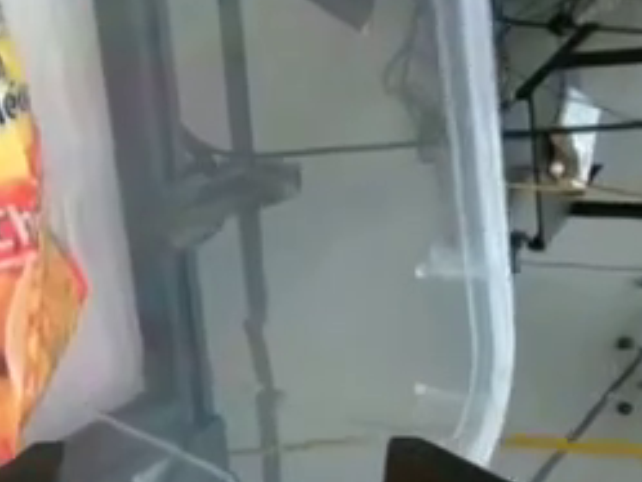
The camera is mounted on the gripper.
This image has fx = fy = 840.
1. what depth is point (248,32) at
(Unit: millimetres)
I'd estimate 296 millimetres.
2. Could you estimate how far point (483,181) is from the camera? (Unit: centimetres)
Roughly 23.5 centimetres from the viewpoint.
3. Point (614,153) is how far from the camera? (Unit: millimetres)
3229 millimetres, roughly.
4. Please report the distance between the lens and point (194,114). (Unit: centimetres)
Looks like 30.9 centimetres.
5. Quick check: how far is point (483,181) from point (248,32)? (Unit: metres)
It's about 0.107 metres.
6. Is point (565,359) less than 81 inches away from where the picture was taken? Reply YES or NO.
NO.
